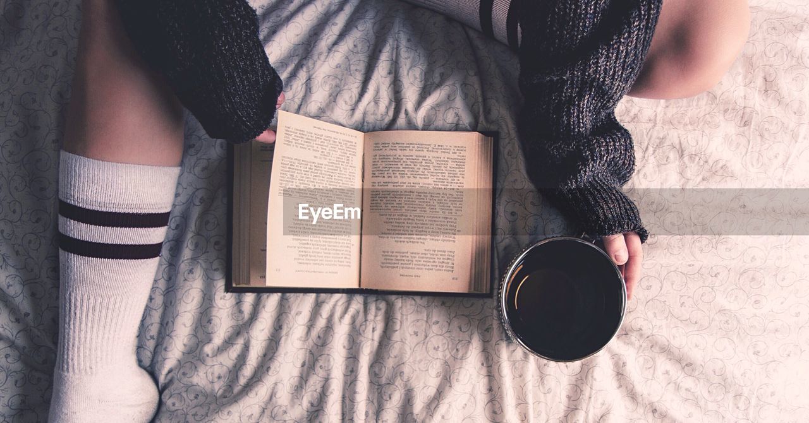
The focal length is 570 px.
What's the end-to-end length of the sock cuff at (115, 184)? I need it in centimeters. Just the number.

9.5

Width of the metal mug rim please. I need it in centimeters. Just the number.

10.6

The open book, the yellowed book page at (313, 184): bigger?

open book

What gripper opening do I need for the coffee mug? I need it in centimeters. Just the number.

10.7

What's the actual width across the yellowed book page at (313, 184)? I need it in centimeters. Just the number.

8.3

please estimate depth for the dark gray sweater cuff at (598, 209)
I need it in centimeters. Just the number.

49.6

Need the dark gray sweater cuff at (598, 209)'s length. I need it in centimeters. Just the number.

10.3

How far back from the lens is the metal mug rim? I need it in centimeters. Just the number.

48.3

